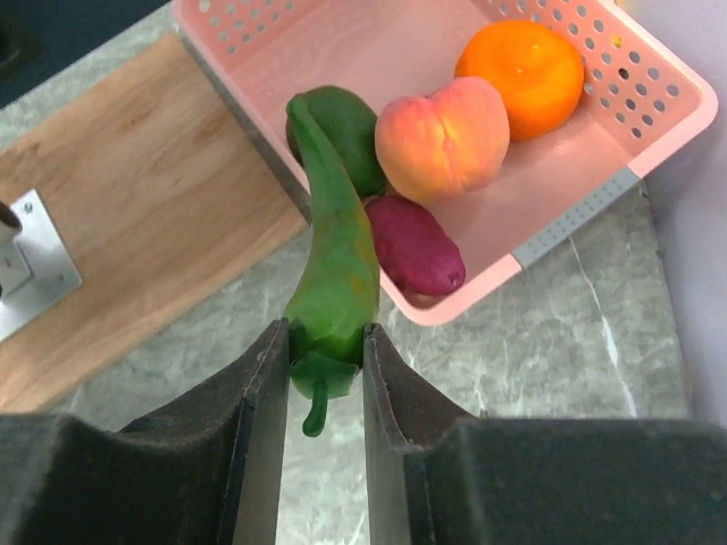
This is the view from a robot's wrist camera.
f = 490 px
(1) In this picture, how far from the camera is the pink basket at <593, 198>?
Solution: That's 26.7 centimeters.
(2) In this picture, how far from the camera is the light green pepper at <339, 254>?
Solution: That's 17.2 centimeters.
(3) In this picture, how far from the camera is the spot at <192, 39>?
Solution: That's 32.7 centimeters.
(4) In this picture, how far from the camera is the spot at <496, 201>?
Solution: That's 35.6 centimeters.
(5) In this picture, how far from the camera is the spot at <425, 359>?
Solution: That's 34.1 centimeters.
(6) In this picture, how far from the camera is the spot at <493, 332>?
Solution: That's 33.9 centimeters.
